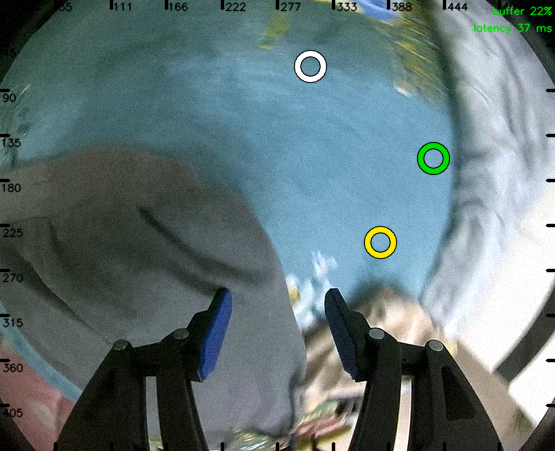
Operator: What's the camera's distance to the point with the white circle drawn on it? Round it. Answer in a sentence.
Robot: Relative to the camera, the point with the white circle drawn on it sits at a depth of 0.15 m.
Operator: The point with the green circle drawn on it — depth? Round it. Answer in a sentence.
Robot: The estimated depth of the point with the green circle drawn on it from the camera is 0.24 m.
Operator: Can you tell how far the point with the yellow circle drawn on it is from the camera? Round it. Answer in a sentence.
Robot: From where the picture was taken, the point with the yellow circle drawn on it is about 0.25 m away.
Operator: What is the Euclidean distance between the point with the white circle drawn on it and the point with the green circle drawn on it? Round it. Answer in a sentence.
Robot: The 3D distance between the point with the white circle drawn on it and the point with the green circle drawn on it comes to 0.23 m.
